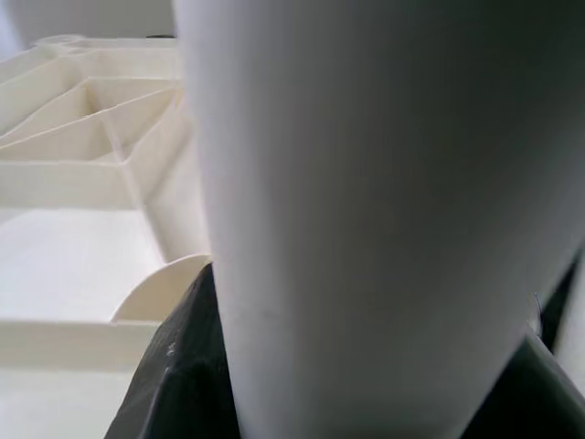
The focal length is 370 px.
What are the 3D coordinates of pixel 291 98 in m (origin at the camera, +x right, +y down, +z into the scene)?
(0.000, -0.015, 0.047)

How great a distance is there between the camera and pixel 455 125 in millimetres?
44

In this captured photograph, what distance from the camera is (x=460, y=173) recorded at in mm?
46

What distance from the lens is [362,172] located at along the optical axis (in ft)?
0.156

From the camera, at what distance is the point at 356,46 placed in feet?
0.138

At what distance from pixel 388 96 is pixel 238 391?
0.163 ft

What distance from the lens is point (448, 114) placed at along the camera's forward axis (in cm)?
4.4

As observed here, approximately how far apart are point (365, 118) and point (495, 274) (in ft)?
0.102

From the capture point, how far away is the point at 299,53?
0.147ft

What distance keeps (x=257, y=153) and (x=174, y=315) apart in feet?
0.113

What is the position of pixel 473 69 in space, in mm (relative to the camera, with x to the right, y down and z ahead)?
(20, -16, 42)

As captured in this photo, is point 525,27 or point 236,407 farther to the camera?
point 236,407

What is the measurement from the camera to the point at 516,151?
46 millimetres

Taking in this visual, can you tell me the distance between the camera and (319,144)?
4.8 cm
